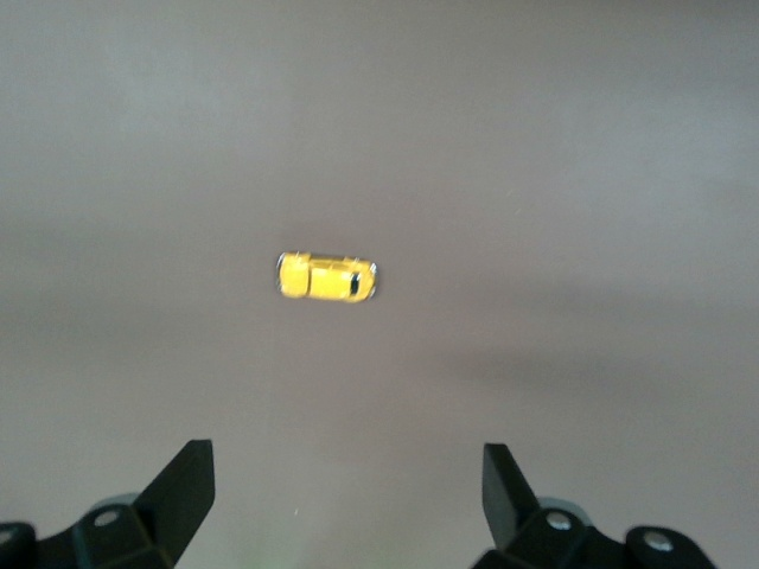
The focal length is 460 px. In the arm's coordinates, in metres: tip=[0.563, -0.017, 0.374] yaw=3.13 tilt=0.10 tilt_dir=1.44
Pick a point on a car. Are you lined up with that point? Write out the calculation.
Car: at (306, 275)
Going straight down, the gripper lands at: (373, 270)
Offset right in the image ≈ -0.072 m
Offset up in the image ≈ -0.002 m
Image right, in the arm's axes = (cos(yaw), sin(yaw)) = (cos(3.13), sin(3.13)) = (-1.000, 0.012)
Image up, in the arm's axes = (-sin(yaw), cos(yaw)) = (-0.012, -1.000)
Move = offset right × image right + offset up × image up = -0.072 × (-1.000, 0.012) + (-0.002) × (-0.012, -1.000) = (0.072, 0.001) m
Goal = tip + move = (0.563, -0.017) + (0.072, 0.001) = (0.635, -0.016) m
Distance to move = √(0.072² + 0.001²) = 0.072 m
Lined up (within 0.02 m)? 0.072 ≥ 0.02, so no
